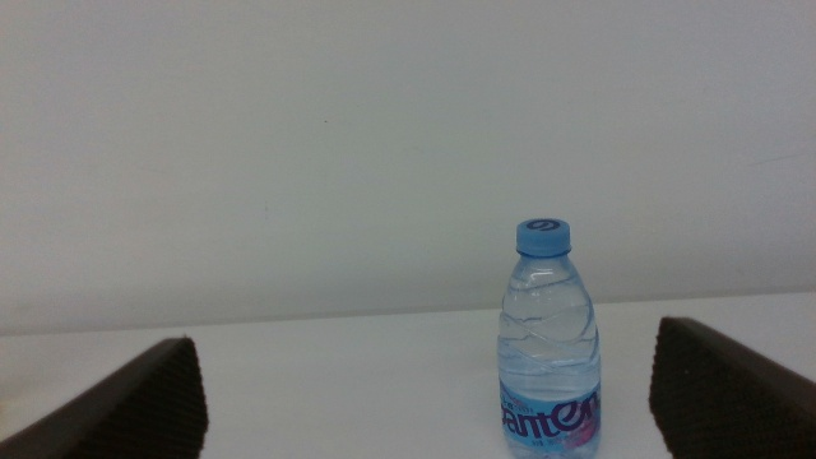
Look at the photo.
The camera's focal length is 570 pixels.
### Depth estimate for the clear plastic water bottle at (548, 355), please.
34.4 centimeters

